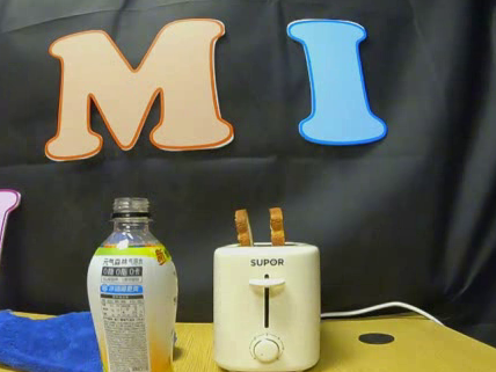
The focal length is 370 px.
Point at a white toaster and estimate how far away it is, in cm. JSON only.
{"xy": [265, 276], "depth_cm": 39.9}
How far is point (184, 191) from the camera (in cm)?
67.7
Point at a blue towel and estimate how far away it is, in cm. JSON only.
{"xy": [39, 345], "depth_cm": 41.6}
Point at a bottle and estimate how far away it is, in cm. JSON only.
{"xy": [132, 270], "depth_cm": 22.9}
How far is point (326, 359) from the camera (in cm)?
45.1
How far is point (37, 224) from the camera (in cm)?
70.8
